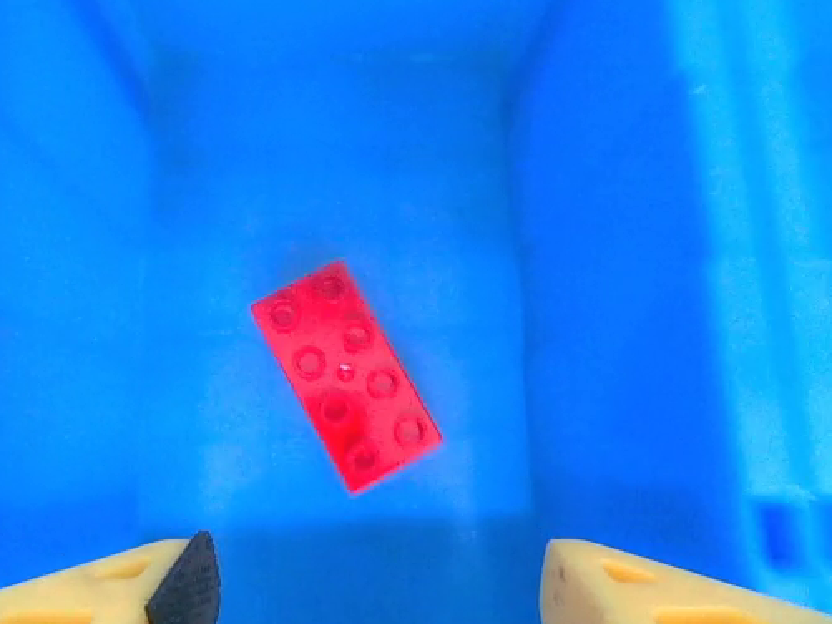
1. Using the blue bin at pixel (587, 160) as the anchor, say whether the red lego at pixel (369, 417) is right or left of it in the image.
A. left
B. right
A
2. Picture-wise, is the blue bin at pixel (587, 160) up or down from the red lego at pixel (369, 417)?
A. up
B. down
A
